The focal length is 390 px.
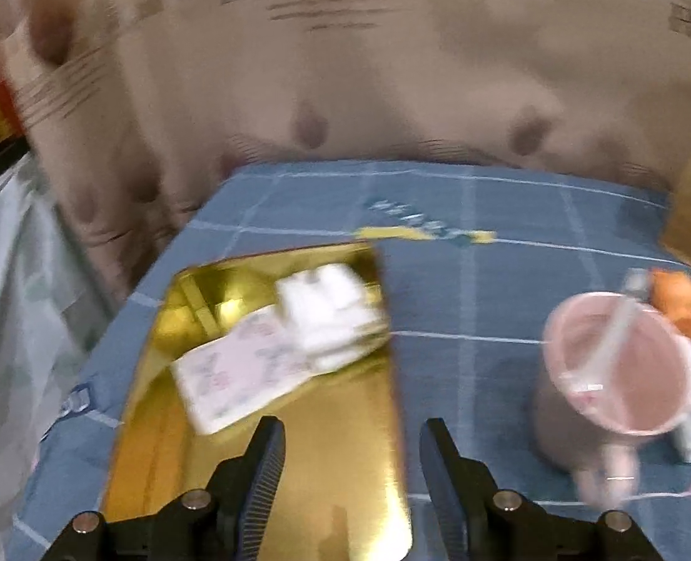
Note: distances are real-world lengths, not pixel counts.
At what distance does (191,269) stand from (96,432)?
16.6 cm

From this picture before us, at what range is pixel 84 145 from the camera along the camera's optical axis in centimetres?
46.8

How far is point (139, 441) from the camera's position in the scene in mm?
218

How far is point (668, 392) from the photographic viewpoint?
158mm

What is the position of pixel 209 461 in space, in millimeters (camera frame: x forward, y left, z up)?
(232, 95, -124)

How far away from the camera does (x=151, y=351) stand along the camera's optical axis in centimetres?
25.7

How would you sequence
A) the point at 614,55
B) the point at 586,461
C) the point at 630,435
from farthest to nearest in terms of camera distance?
1. the point at 614,55
2. the point at 586,461
3. the point at 630,435

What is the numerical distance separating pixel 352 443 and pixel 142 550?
0.621 ft

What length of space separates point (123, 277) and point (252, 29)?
48.2 centimetres

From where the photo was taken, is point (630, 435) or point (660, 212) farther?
point (660, 212)

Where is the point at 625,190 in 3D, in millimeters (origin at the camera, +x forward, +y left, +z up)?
(410, -375, 134)

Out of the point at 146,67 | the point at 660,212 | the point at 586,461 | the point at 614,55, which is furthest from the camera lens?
the point at 146,67

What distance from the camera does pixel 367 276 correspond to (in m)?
0.309

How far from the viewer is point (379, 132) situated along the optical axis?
0.482m

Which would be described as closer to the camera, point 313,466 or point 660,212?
point 313,466

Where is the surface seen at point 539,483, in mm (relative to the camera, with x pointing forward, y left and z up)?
(191, -121, -122)

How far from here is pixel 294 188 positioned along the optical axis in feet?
1.589

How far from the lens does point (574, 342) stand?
0.204 m

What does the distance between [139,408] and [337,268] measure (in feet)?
0.613

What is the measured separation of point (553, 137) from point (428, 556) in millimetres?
488

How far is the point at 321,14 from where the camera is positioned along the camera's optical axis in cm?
37.3

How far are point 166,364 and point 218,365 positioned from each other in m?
0.045
